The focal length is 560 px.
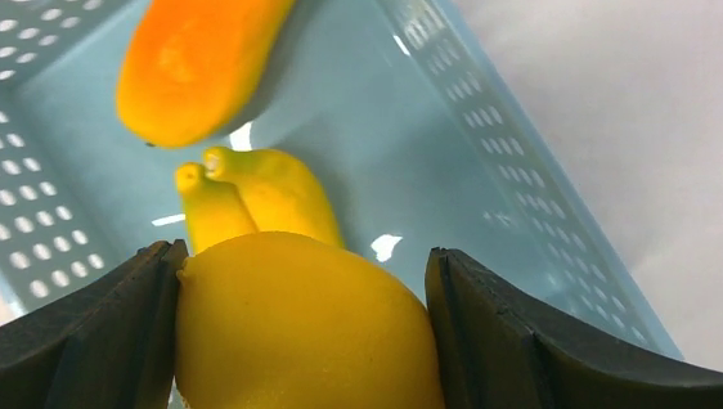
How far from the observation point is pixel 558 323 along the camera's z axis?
3.69 inches

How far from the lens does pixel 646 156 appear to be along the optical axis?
0.957 feet

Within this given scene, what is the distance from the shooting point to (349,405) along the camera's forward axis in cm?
11.2

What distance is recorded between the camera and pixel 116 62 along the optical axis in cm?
28.5

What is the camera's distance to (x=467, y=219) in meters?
0.295

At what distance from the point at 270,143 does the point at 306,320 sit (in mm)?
186

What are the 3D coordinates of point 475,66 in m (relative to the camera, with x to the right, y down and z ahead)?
(0.042, -0.051, 0.209)

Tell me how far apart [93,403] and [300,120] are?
219 mm

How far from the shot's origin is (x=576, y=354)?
0.252 feet

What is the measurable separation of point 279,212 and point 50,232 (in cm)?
11.4

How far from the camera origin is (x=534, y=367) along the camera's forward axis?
8.0 centimetres

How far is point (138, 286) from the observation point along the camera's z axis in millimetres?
105

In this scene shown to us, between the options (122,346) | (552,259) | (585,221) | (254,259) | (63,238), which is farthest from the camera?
(552,259)

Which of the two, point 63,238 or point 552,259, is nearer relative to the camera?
point 63,238

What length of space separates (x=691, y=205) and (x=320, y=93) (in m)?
0.197

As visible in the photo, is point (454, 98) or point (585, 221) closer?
point (585, 221)

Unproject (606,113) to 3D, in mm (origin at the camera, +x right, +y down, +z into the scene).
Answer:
(123, -46, 289)

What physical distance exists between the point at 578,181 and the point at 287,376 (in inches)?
8.86

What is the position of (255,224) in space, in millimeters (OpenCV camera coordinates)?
(-50, 9, 257)

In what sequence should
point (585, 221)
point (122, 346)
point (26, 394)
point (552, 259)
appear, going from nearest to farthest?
1. point (26, 394)
2. point (122, 346)
3. point (585, 221)
4. point (552, 259)

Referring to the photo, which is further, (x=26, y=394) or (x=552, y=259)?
(x=552, y=259)

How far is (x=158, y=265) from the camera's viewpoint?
0.118 meters
